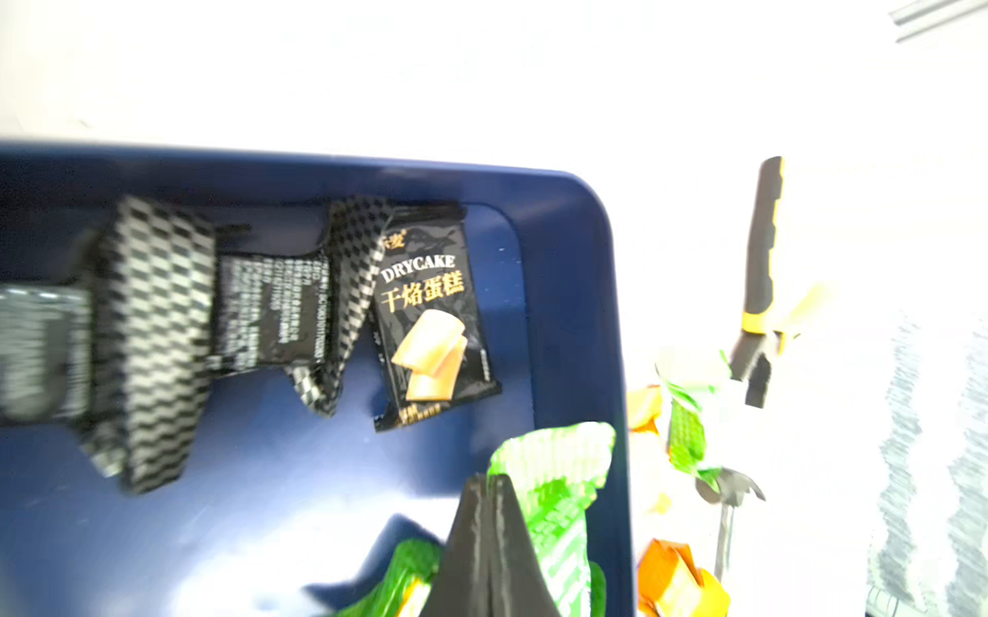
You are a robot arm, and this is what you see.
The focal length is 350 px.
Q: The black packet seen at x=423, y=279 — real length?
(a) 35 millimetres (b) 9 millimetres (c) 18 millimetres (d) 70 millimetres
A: d
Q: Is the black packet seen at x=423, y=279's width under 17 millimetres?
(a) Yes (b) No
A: b
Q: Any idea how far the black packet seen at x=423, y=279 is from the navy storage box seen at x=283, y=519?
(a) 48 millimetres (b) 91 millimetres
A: b
